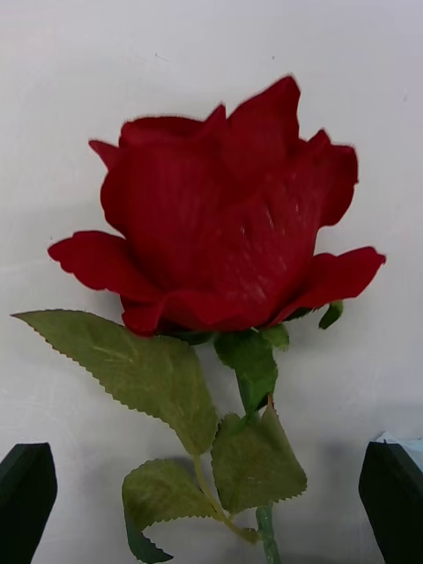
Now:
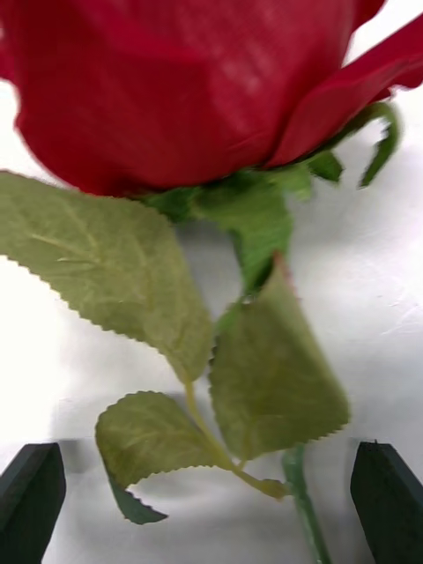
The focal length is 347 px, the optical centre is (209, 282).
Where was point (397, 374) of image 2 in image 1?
[340, 446]
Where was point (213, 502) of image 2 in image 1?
[202, 545]
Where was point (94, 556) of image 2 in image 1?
out of view
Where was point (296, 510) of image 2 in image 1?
[265, 552]
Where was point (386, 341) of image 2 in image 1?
[333, 422]
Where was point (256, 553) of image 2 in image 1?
out of view
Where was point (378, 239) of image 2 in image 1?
[329, 349]
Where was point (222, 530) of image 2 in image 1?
out of view
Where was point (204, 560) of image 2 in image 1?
out of view
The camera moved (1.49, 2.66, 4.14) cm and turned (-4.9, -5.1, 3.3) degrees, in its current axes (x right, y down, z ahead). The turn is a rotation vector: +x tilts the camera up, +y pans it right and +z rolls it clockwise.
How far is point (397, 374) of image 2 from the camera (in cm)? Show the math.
Same point in image 1: (340, 446)
Lens distortion: small
Corrected for the turn = (340, 446) rotated by (4.9, 5.1, -3.3) degrees = (380, 408)
Shift in y = 408 − 374 = 34 px
Pixels from centre = 408 − 282 = 126 px
Depth = (focal length × move down − pixels from centre × move ahead) ÷ shift = (347 × 2.66 − 126 × 4.14) ÷ 34 = (923.02 − 521.64) ÷ 34 = 401.38 ÷ 34 = 11.8 cm
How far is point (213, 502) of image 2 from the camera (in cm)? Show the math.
Same point in image 1: (202, 545)
Lens distortion: too large to triangulate
Depth ≈ 11.1 cm
